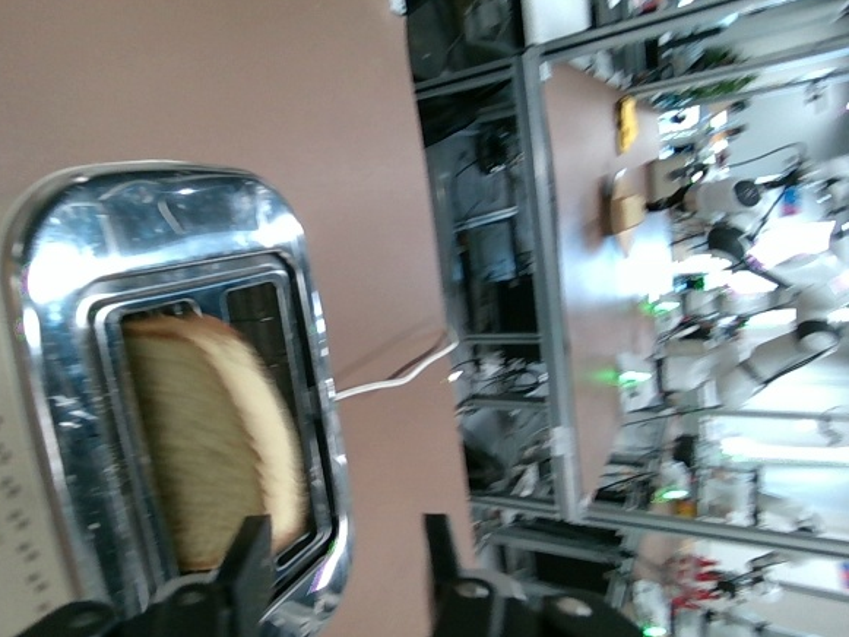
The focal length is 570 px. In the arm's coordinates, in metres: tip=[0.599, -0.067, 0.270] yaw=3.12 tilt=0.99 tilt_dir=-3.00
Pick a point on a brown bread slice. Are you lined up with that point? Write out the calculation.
Brown bread slice: pixel (214, 439)
Where the gripper would land if lowered straight down: (155, 499)
Gap right in the image: about 0.013 m
Gap up in the image: about 0.022 m
Image right, in the arm's axes = (cos(yaw), sin(yaw)) = (cos(3.12), sin(3.12)) = (-1.000, 0.022)
Image up, in the arm's axes = (-sin(yaw), cos(yaw)) = (-0.022, -1.000)
Move = gap right * image right + gap up * image up = 0.013 * (-1.000, 0.022) + 0.022 * (-0.022, -1.000) = (-0.013, -0.022) m
Goal = tip + move = (0.599, -0.067) + (-0.013, -0.022) = (0.586, -0.089) m
Length of the move = sqrt((-0.013)^2 + (-0.022)^2) = 0.026 m
Lined up (within 0.02 m)? 0.026 >= 0.02, so no
